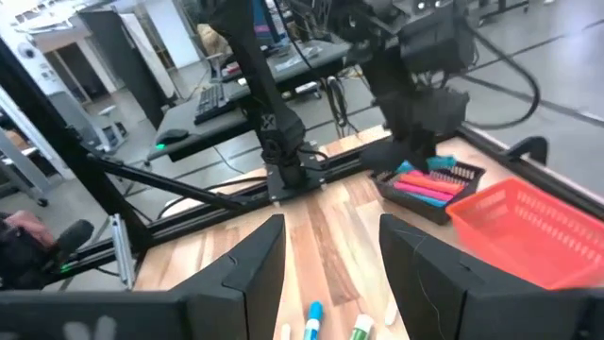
Prompt: Please determine whether point (557,124) is closer to the camera than point (18,184).
Response: yes

Prompt: hey which is further back, point (266,67) or point (394,102)
Response: point (266,67)

Prompt: Answer this for the image: point (111,201) closer to the camera than point (578,63)?
Response: yes

Prompt: please estimate depth for point (157,104)
Use m. Leave out the unit.
Response: 4.05

